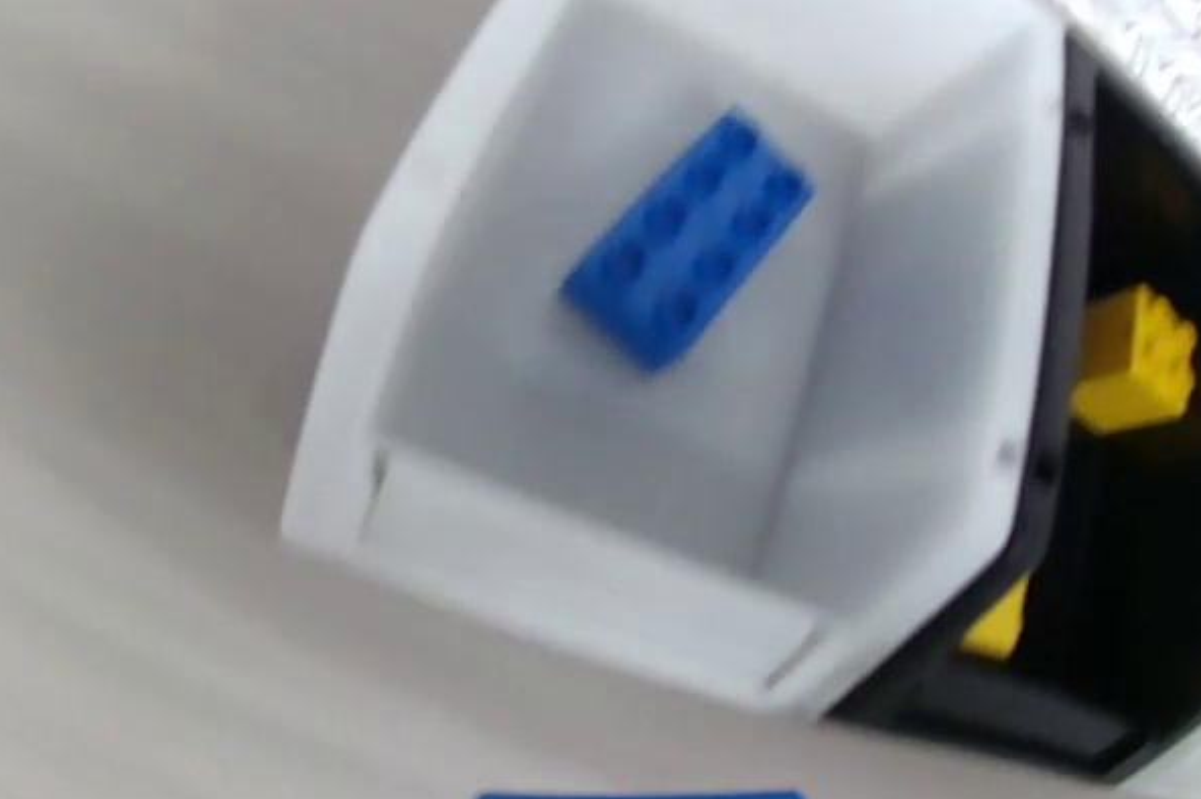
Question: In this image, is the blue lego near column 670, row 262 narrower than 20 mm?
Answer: No

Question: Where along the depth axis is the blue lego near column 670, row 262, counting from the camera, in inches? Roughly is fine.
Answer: Somewhere near 8 in.

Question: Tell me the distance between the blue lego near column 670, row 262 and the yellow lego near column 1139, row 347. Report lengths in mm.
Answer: roughly 150 mm

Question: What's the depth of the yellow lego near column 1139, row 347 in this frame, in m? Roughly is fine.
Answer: It's 0.23 m away.

